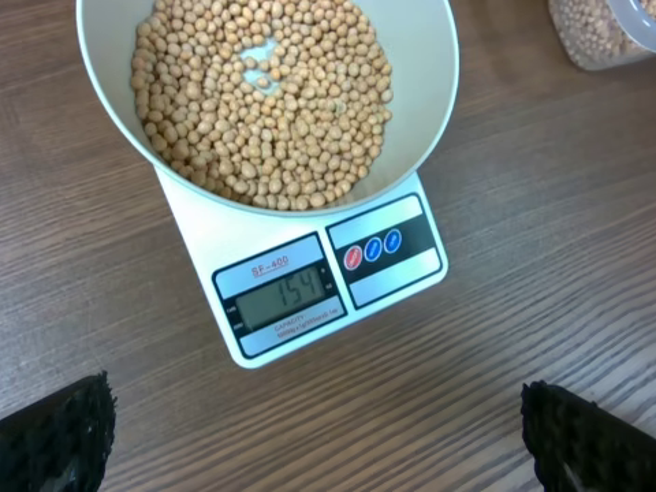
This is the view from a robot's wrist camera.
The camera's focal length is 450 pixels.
Question: sideways and vertical correction to aim the gripper at the bowl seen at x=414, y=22?
Answer: 45mm right, 76mm up

Question: Tool tip moves 300mm along its heading. Still short of the scale seen at x=298, y=275 afterwards? Yes or no?
Answer: No

Question: How much further along its pointing direction must the tool tip go to reach the level of the bowl?
Answer: Around 190mm

Question: Checking alignment with the scale seen at x=298, y=275: does the arm go left or right?
Answer: Left

